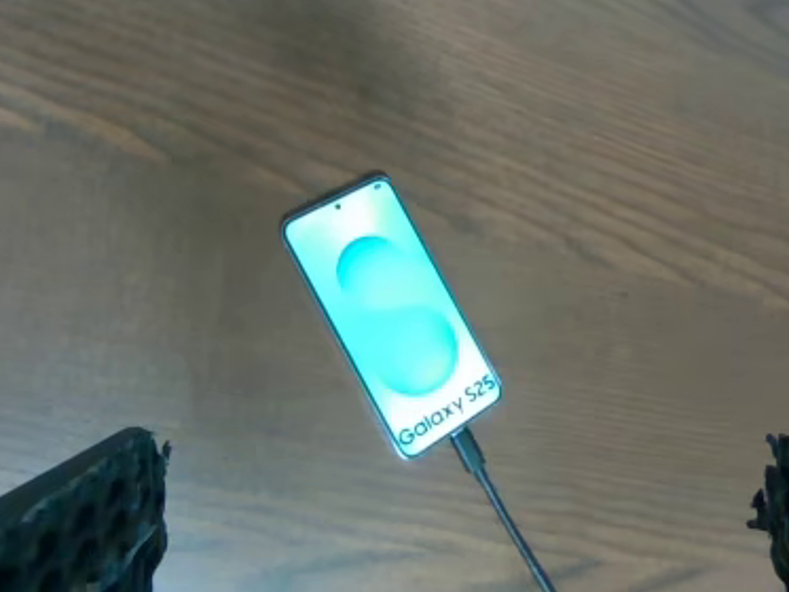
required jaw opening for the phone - 2.7 inches
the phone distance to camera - 15.1 inches
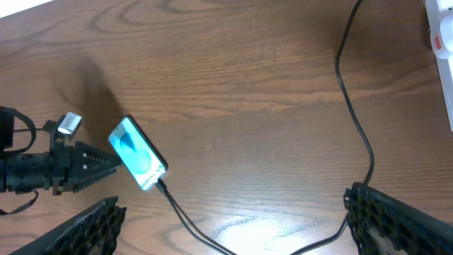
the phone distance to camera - 17.7 inches
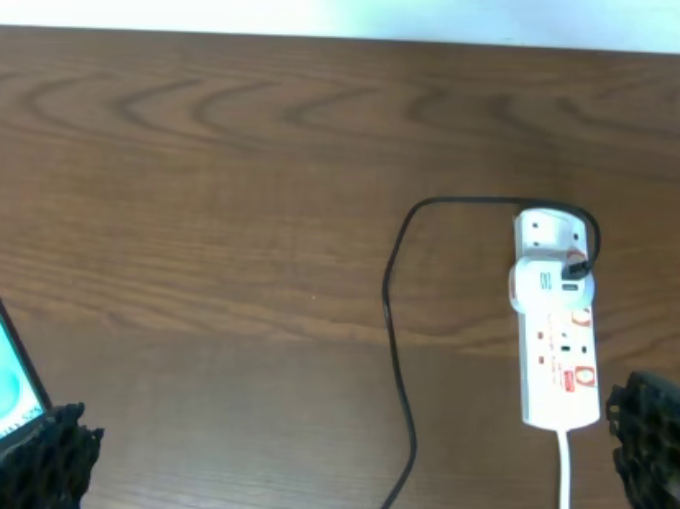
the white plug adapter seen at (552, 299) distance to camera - 18.4 inches
